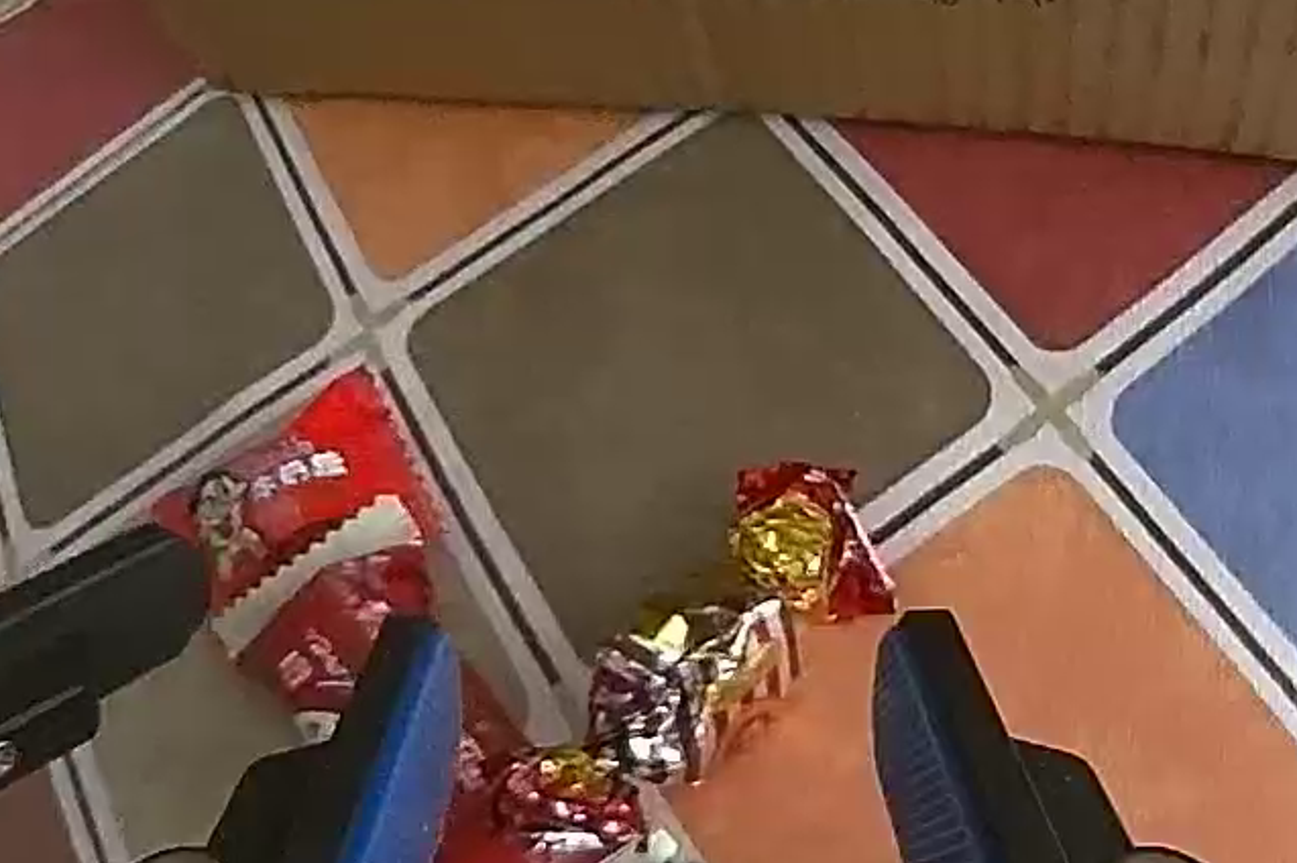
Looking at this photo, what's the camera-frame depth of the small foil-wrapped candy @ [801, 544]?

15.2cm

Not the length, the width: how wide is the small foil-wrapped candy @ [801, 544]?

1.7cm

